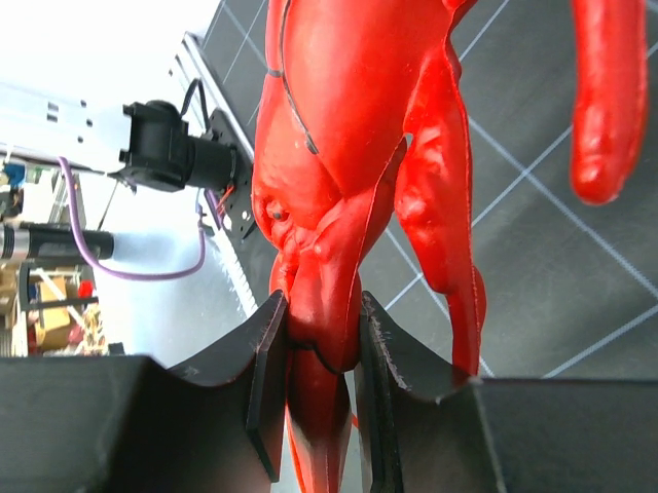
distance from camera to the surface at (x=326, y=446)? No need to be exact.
roughly 0.12 meters
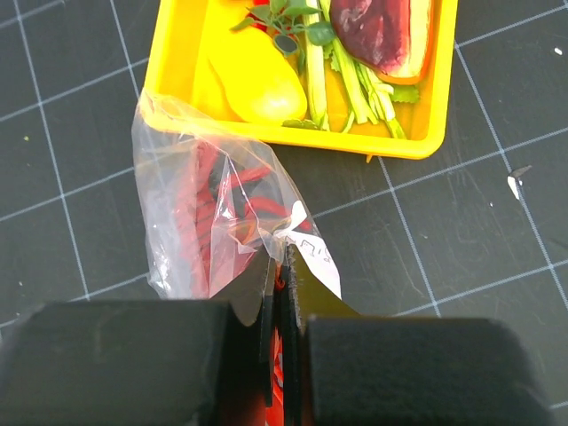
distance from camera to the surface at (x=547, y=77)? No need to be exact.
roughly 0.31 meters
